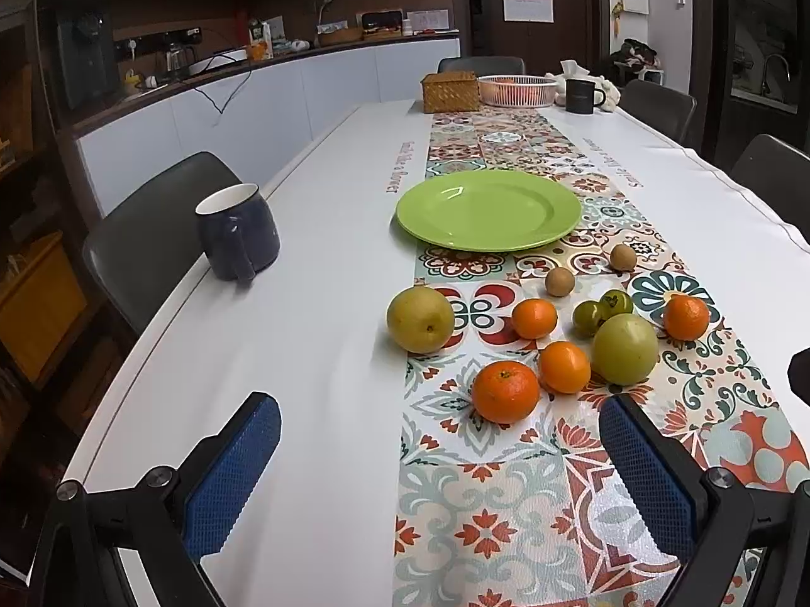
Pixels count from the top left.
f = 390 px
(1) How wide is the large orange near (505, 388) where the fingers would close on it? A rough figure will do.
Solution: around 41 mm
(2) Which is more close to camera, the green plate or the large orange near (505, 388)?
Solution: the large orange
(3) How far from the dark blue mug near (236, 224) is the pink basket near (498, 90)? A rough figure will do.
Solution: around 925 mm
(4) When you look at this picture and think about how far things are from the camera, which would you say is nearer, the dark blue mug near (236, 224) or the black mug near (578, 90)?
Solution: the dark blue mug
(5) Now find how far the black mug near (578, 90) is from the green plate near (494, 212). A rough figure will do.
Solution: around 736 mm
